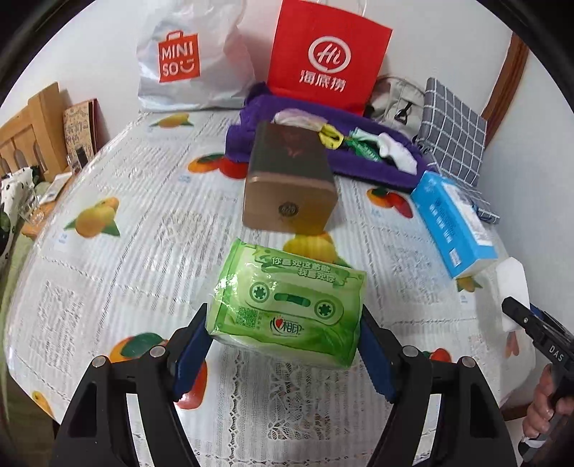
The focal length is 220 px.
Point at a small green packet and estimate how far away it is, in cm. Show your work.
Pixel: (278, 304)
Edges: (275, 356), (301, 256)
Span in the image = sqrt((301 - 275)^2 + (356 - 256)^2) = 103 px
Real span ≈ 4.9 cm
Distance = focal length * real span / span in the image = 220 * 4.9 / 103 = 10.5 cm
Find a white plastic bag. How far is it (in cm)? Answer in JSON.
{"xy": [206, 78], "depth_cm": 28.6}
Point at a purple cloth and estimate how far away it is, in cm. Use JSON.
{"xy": [262, 106], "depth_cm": 33.0}
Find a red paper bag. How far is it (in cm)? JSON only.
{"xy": [307, 65], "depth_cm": 33.0}
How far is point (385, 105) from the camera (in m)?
0.401
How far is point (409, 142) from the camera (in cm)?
38.8
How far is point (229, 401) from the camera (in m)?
0.126
